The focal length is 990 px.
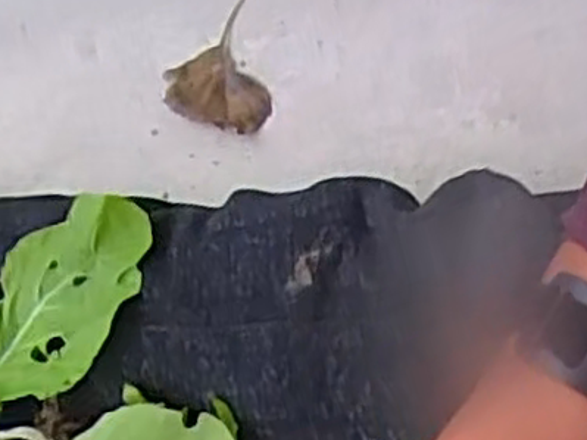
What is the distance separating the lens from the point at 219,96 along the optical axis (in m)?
0.67

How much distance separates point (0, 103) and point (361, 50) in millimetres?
252

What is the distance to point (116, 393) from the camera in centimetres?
47.5

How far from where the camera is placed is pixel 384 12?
680mm

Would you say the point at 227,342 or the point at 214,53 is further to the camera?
the point at 214,53

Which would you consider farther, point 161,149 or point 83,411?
point 161,149

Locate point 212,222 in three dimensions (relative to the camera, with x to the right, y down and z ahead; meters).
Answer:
(-0.039, 0.001, 0.482)

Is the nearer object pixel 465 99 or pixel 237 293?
pixel 237 293

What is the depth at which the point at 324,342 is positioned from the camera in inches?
17.16

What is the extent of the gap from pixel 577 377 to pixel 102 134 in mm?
398

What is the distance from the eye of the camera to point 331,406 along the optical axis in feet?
1.44

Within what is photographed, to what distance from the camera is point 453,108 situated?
2.039 feet

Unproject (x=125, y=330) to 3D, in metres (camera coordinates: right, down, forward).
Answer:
(-0.077, 0.051, 0.467)

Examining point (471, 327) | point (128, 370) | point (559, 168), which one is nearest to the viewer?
point (471, 327)

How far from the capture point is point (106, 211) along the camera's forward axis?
1.602 feet

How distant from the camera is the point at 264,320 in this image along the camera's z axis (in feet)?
1.46

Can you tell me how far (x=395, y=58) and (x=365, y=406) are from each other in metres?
0.29

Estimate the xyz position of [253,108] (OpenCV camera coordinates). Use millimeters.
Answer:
(-26, -74, 654)

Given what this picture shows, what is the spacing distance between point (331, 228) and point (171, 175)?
22.3 centimetres

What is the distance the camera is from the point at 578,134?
59.5 centimetres

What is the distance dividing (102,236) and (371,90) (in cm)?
23.1

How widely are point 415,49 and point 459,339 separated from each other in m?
0.29

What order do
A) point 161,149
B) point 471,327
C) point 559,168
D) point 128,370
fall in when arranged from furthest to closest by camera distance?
point 161,149 → point 559,168 → point 128,370 → point 471,327
